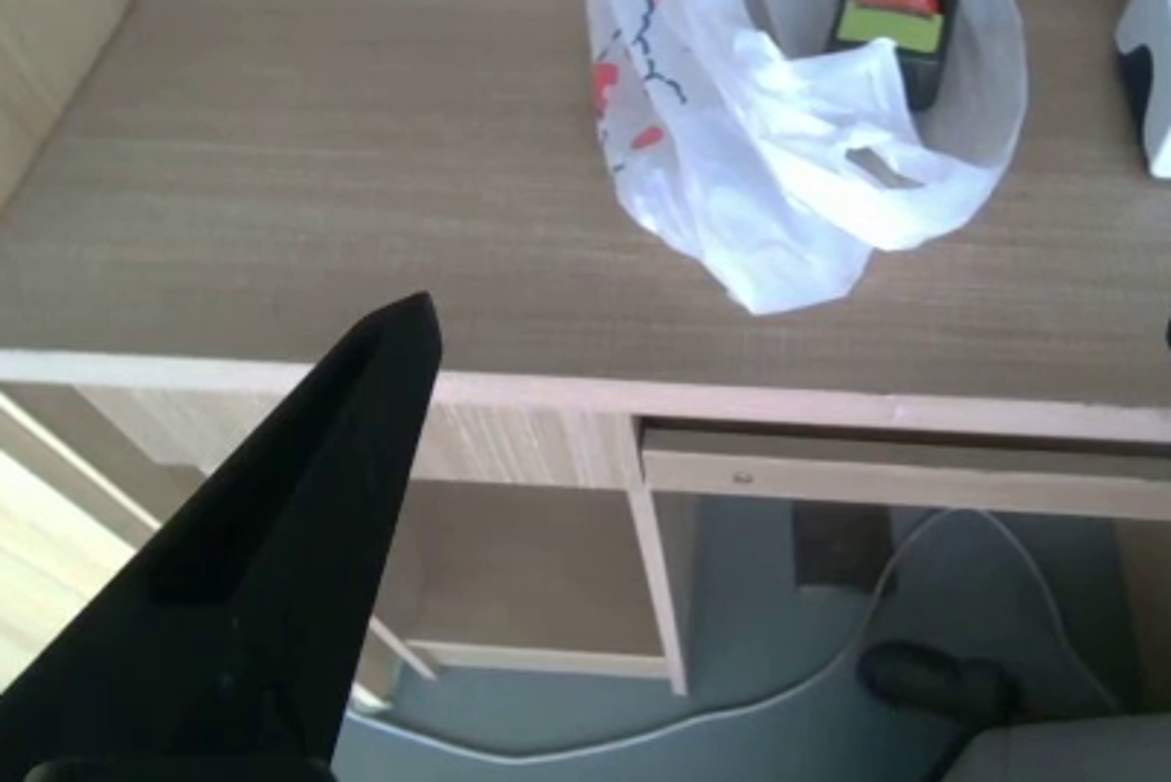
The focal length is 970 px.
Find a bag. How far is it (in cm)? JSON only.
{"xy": [780, 170], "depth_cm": 36.1}
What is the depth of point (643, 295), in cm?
44.5
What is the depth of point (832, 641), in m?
1.047
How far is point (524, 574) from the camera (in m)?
0.983
